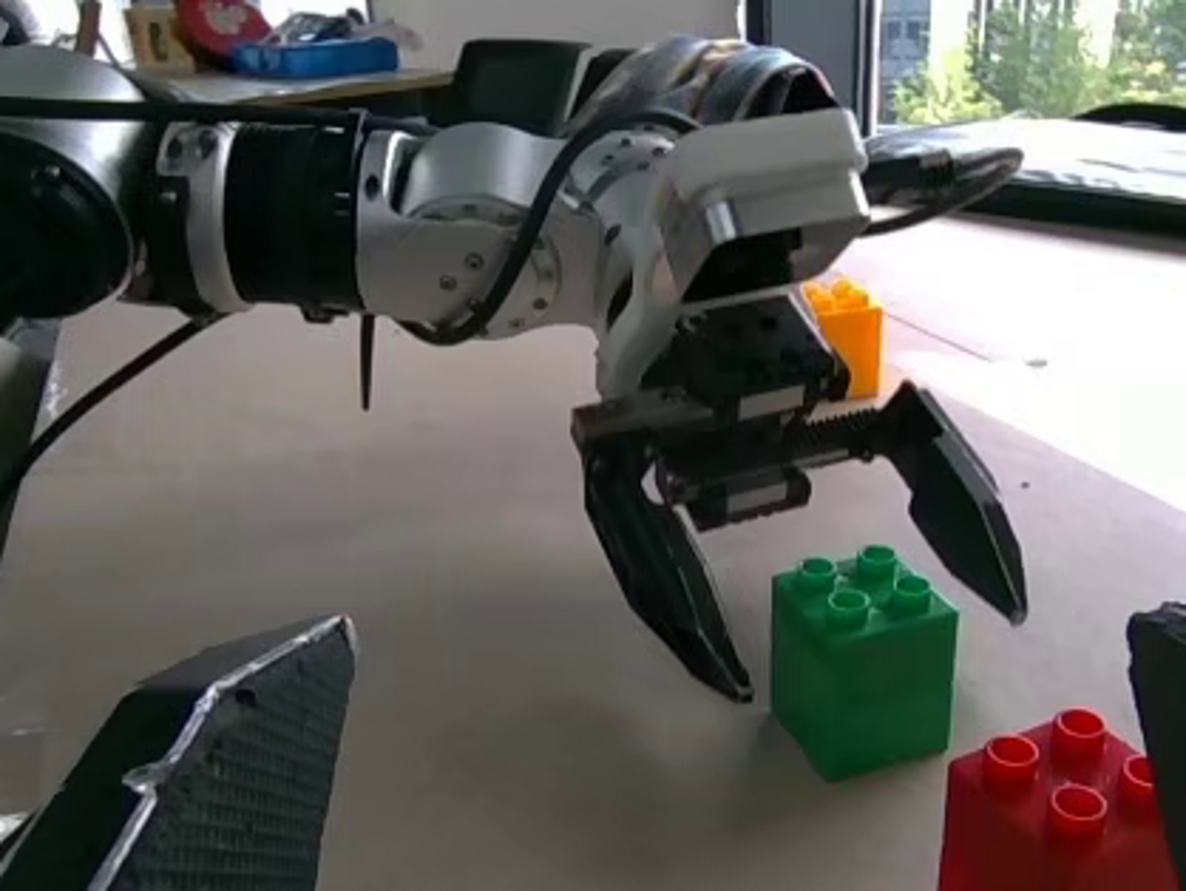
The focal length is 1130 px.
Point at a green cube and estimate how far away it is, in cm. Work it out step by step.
Pixel: (866, 637)
Edges: (865, 549), (865, 770)
Apparent span = 770 - 549 = 221 px
True span ≈ 4.9 cm
Depth = focal length * true span / apparent span = 1130 * 4.9 / 221 = 25.1 cm
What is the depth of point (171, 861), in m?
0.07
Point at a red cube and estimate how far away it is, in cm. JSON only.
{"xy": [1054, 875], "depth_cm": 17.8}
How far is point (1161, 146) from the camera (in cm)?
75.0
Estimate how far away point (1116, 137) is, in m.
0.78
